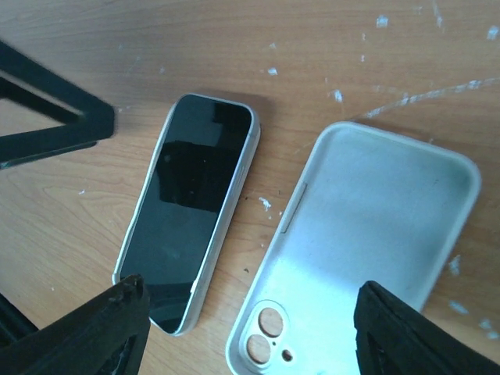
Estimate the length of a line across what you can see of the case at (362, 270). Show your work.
True size ≈ 7.7 cm
Edge pixels: (276, 231), (425, 299)
Size in the image = √((425 − 276)² + (299 − 231)²) = 164 px
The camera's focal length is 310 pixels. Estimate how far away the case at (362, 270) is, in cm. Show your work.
Distance = focal length × true size ÷ size in the image = 310 × 7.7 ÷ 164 = 14.6 cm
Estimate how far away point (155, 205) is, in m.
0.210
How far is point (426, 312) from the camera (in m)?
0.139
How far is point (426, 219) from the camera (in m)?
0.141
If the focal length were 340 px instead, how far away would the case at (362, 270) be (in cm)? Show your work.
Distance = focal length × true size ÷ size in the image = 340 × 7.7 ÷ 164 = 16.0 cm
